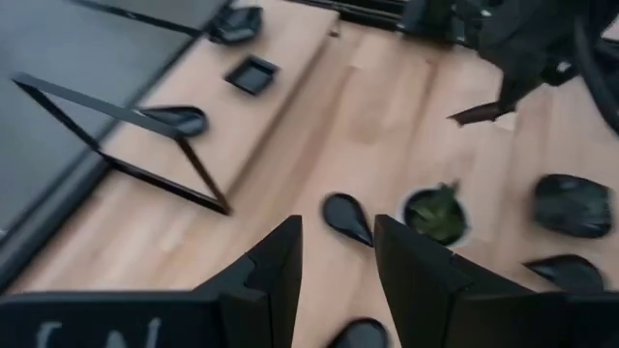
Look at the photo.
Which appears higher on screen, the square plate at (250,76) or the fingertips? the square plate at (250,76)
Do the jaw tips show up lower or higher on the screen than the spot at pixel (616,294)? higher
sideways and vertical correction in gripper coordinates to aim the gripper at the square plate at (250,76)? 10.4 cm to the left, 3.7 cm up
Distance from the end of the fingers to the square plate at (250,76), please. 40.7 cm
